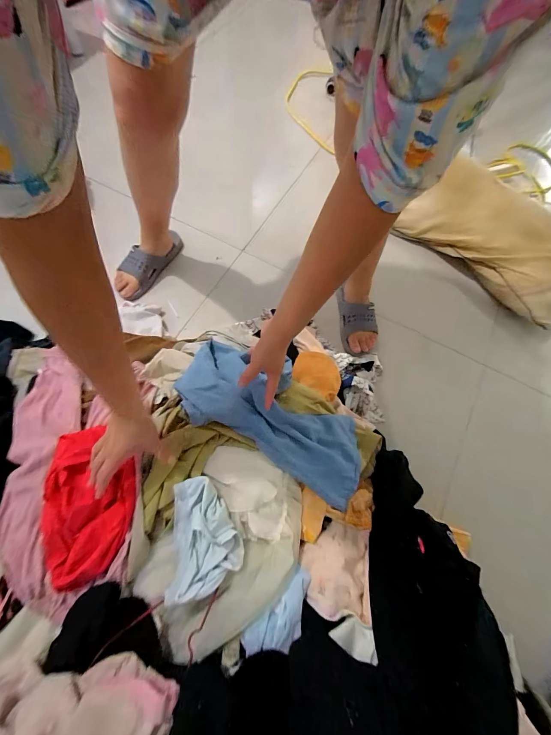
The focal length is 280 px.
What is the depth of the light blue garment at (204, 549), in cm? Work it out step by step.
Opposite edges: (201, 475), (188, 604)
Real span ≈ 21.7 cm
Span in pixels = sqrt((201 - 188)^2 + (604 - 475)^2) = 130 px
Distance from the camera = focal length * real span / span in pixels = 280 * 21.7 / 130 = 46.7 cm
